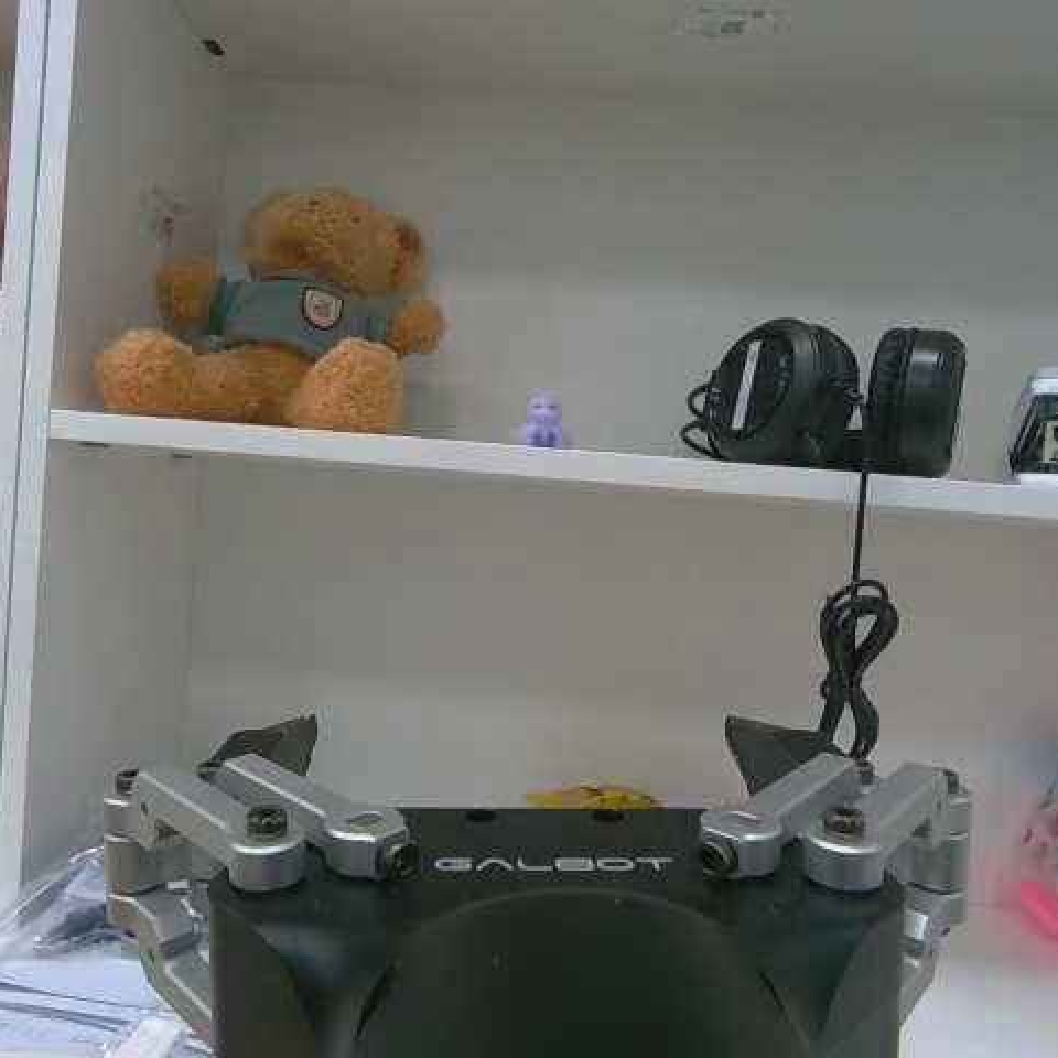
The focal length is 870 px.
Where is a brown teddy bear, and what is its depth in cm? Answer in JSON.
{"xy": [307, 336], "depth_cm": 64.1}
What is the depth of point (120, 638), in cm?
66.1
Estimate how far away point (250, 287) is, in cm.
66.0
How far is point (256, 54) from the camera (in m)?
0.72
